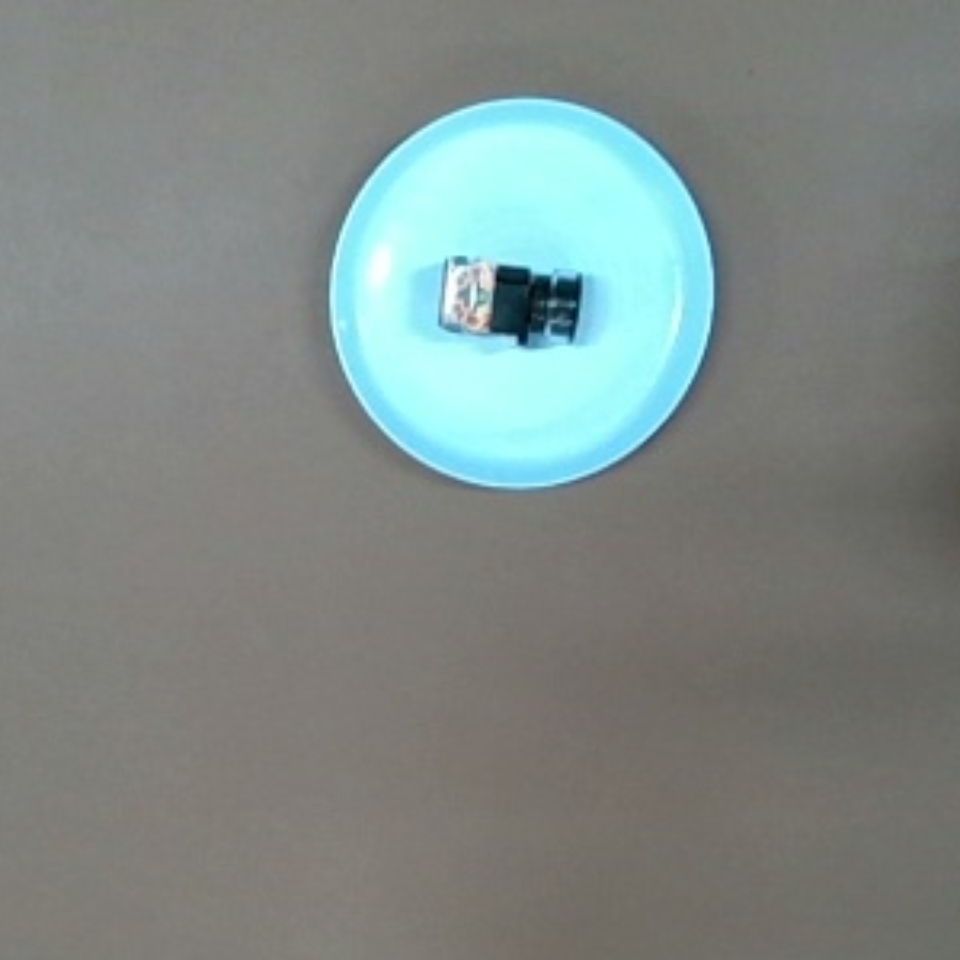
**Is the blue plate small enough across to fit a 28 cm opening?
A. Yes
B. No**
A. Yes

**Compute the depth of the blue plate in camera coordinates.
A. 33 cm
B. 60 cm
C. 110 cm**
B. 60 cm

